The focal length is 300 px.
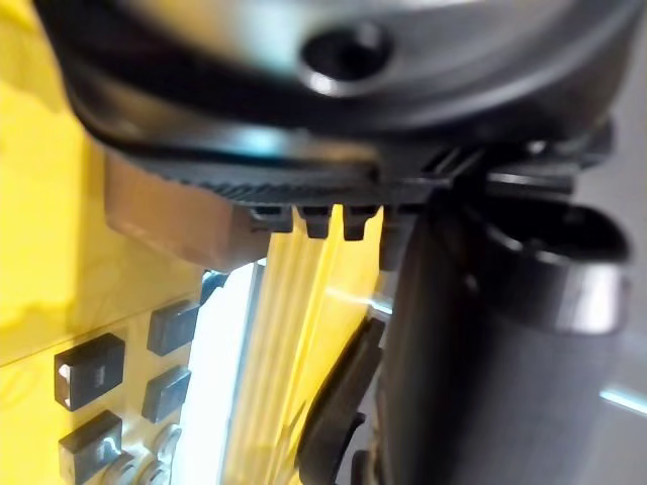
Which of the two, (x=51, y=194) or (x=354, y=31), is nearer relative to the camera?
(x=354, y=31)

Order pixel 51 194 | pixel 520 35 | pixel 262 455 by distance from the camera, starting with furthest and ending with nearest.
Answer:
pixel 51 194, pixel 262 455, pixel 520 35

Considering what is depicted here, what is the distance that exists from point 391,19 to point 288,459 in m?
0.382

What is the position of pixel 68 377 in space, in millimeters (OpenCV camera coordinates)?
(-537, 237, 601)

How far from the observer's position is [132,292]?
717mm

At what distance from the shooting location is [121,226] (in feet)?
1.873

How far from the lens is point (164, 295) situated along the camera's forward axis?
804mm

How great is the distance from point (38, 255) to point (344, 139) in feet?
2.268

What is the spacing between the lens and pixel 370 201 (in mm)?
78

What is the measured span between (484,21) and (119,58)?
4.8 centimetres

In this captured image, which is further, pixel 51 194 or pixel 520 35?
pixel 51 194

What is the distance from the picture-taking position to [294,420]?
296mm

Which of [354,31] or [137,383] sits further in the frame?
[137,383]

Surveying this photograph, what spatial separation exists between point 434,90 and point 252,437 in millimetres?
330

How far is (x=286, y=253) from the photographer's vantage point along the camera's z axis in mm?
226

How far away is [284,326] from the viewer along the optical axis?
24.5 cm

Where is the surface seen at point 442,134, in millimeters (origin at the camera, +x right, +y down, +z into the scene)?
(16, -19, 46)

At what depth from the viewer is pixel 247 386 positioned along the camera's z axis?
0.277 m

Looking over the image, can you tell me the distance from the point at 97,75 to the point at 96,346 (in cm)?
80.5

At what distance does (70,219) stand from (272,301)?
52.8cm

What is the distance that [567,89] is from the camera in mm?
42

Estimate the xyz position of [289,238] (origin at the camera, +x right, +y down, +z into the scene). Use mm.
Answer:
(-35, -15, 222)

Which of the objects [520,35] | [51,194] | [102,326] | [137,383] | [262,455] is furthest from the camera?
[137,383]
